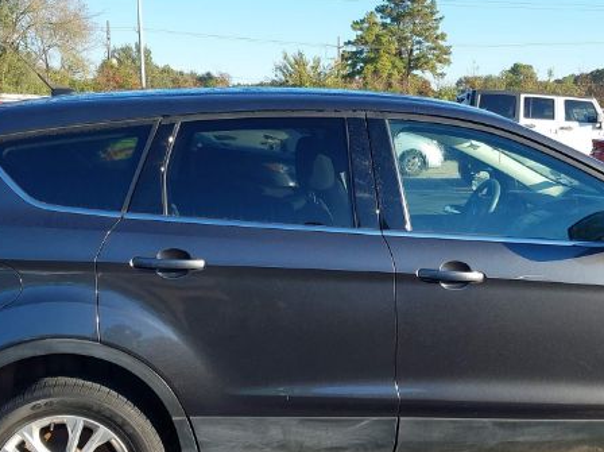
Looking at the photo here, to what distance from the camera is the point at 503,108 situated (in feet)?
56.0

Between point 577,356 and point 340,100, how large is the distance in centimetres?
145

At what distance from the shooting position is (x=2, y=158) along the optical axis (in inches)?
124

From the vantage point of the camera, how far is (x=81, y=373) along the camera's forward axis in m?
3.12

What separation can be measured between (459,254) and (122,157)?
1.40 m

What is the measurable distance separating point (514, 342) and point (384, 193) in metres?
0.79

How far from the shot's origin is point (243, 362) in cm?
306

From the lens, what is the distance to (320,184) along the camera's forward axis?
320cm

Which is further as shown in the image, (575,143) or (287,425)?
(575,143)

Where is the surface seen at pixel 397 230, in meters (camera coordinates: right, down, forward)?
(0.39, 0.02, 3.12)

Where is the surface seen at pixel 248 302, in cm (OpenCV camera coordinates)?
(-20, 29, 303)

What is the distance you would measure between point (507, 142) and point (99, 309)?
5.91 ft

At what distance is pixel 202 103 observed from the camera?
325 centimetres

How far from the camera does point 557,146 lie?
10.7 ft

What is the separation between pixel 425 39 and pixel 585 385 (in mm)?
51798

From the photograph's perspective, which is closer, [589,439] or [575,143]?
[589,439]

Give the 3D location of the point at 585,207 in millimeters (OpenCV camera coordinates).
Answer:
(1223, -81, 3266)

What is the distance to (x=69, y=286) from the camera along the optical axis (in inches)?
118

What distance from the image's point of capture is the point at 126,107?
3222 mm

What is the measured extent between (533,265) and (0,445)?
7.11 ft
